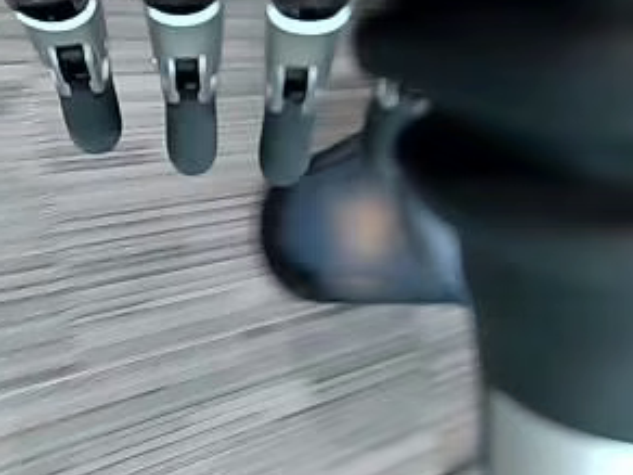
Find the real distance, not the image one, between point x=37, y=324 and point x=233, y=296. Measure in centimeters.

about 18.6 cm

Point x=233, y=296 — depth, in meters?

about 0.668 m

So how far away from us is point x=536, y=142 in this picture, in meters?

about 0.062 m

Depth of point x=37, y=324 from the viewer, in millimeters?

about 563 mm

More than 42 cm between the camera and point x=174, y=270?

yes

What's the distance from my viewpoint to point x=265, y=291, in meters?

about 0.688 m

